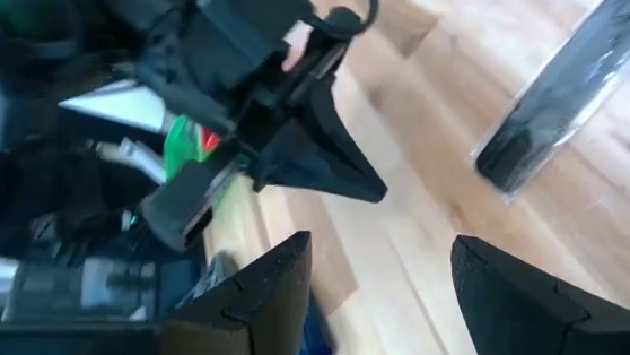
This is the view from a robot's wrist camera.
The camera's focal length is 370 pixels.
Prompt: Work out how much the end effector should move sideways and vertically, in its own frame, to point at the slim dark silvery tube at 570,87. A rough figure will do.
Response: The in-plane displacement from the gripper axis to the slim dark silvery tube at 570,87 amounts to 10 cm to the right and 4 cm up.

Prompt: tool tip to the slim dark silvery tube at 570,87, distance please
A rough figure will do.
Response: The separation between the fingertips and the slim dark silvery tube at 570,87 measures 15 cm.

